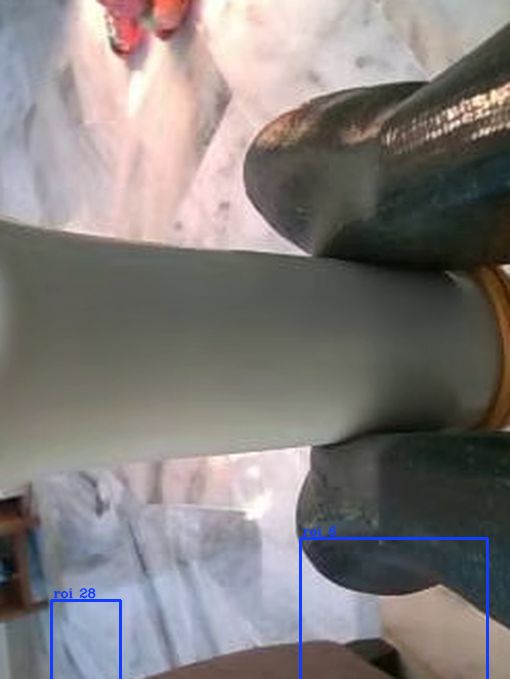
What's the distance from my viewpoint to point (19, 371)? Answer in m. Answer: about 0.067 metres
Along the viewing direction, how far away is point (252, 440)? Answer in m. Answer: about 0.085 metres
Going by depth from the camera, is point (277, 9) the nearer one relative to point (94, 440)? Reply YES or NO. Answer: NO
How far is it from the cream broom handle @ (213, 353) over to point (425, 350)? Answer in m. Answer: about 0.026 metres
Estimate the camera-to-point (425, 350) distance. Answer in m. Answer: about 0.090 metres
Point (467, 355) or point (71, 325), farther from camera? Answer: point (467, 355)
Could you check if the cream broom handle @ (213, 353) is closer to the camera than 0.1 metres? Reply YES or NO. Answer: YES
